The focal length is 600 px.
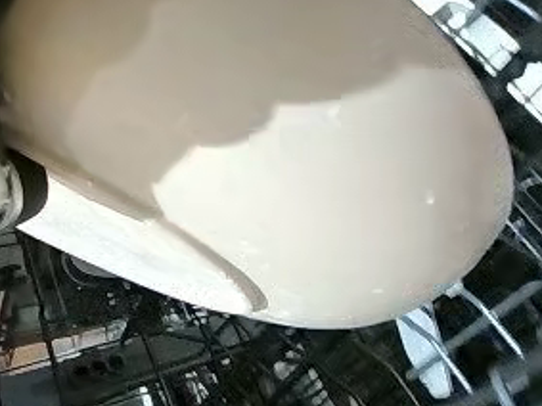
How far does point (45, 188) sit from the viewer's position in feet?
0.317

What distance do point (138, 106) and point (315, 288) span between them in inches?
1.83

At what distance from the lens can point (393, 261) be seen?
0.348 feet

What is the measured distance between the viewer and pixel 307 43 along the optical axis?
3.29 inches

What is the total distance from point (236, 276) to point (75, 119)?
4.3 cm

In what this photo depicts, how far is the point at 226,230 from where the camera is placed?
9.5 cm

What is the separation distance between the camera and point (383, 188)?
97 mm

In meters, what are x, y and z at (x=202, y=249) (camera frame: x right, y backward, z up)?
(-0.011, -0.100, -0.008)

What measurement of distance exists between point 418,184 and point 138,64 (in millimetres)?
47

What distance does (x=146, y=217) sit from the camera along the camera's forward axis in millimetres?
94

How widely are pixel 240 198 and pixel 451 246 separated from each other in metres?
0.041

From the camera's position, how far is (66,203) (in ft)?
0.361

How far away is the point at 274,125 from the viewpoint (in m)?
0.087

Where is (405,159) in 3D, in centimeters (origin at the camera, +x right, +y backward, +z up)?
(1.9, -9.7, 0.7)

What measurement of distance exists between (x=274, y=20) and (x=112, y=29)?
0.022m

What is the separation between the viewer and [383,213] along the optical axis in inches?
3.92

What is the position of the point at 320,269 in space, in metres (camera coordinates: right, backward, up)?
(0.008, -0.104, -0.011)

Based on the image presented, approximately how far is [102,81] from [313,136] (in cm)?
3.1
